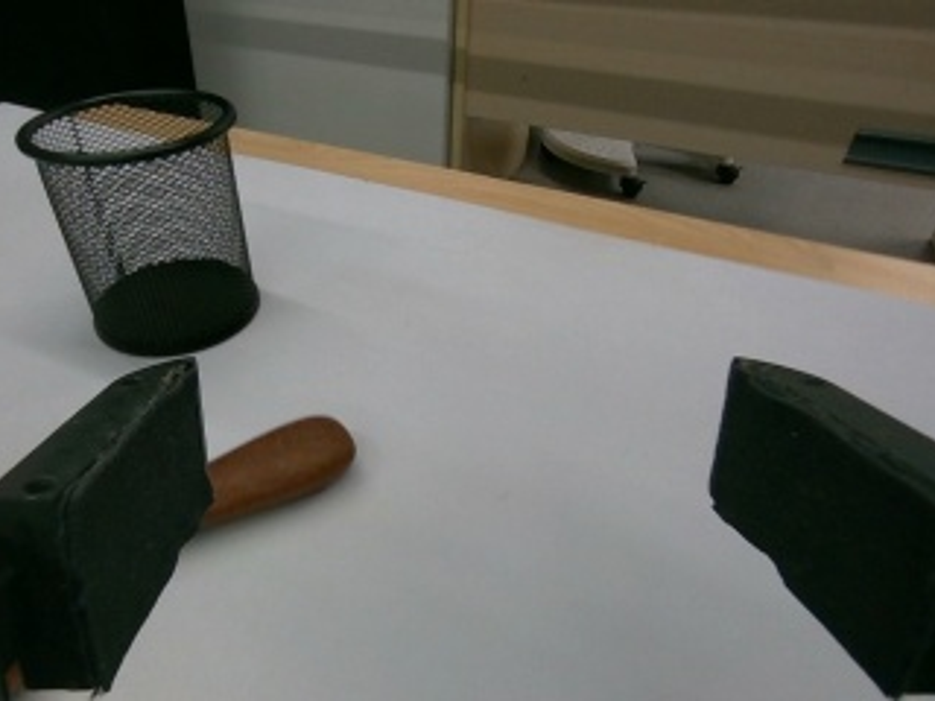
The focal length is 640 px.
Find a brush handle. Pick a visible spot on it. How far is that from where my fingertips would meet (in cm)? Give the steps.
Where the fingertips would meet: pixel (451, 398), depth ≈ 11.2 cm
Brush handle: pixel (284, 465), depth ≈ 22.6 cm
Forward = object depth - fingertip depth = 22.6 - 11.2 = 11.4 cm
Right of the fingertips ≈ -5.0 cm
Down from the fingertips ≈ 3.2 cm
Straight-line distance = sqrt(forward^2 + right^2 + down^2) = sqrt(11.4^2 + (-5.0)^2 + 3.2^2) = 12.9 cm
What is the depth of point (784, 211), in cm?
176.3
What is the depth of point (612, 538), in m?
0.222
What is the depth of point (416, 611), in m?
0.201
